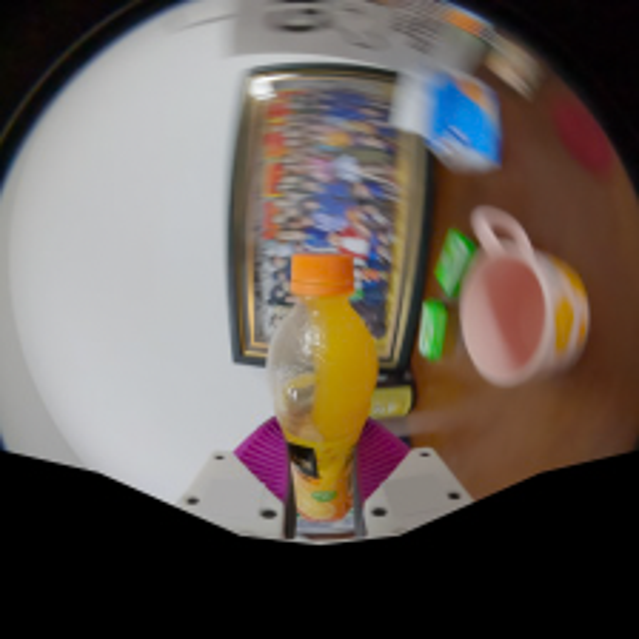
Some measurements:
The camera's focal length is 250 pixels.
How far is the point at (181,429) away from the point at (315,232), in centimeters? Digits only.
66.9
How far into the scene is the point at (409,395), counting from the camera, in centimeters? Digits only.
42.0
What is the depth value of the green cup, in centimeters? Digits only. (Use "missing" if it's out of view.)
missing
